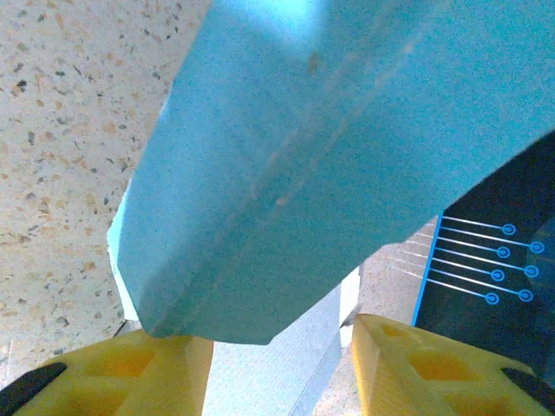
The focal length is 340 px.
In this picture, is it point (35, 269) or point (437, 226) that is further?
point (437, 226)

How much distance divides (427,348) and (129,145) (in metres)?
0.109

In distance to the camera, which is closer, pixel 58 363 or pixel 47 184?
pixel 58 363

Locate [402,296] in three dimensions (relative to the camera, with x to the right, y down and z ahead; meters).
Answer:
(0.165, 0.117, 0.441)

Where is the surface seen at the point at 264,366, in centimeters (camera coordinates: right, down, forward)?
(-0.8, 10.1, 21.3)

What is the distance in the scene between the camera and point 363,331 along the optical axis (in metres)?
0.081

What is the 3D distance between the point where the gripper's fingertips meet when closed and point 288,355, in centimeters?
15.7

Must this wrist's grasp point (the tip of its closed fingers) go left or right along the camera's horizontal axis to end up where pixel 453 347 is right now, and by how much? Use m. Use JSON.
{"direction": "right", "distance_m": 0.035}

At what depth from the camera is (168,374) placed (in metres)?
0.062

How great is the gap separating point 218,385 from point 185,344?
12.8cm

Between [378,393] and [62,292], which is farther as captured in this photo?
[62,292]

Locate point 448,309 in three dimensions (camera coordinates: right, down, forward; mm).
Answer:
(280, 167, 548)

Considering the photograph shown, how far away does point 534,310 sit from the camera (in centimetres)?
48.6

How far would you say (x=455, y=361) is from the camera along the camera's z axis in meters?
0.067

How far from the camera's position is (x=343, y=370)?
0.322 metres

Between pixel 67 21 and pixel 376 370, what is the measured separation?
12.3 centimetres

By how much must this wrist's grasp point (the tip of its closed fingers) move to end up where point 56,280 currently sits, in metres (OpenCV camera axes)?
(-0.072, -0.011, 0.014)

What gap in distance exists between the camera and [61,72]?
9.8 cm

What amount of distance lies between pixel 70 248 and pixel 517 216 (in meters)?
0.604

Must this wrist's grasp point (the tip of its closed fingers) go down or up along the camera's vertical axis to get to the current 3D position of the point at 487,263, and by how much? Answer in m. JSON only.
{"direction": "down", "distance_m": 0.055}

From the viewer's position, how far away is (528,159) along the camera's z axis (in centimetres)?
52.8

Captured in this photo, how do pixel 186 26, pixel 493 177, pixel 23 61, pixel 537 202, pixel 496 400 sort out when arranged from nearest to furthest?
pixel 496 400
pixel 23 61
pixel 186 26
pixel 537 202
pixel 493 177

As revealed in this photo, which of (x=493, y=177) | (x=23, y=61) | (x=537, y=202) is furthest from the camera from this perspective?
(x=493, y=177)

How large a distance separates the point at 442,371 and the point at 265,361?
0.162 meters

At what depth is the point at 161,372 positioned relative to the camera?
0.201 ft

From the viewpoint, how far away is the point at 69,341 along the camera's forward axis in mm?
114

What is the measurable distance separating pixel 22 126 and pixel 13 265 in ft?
0.132
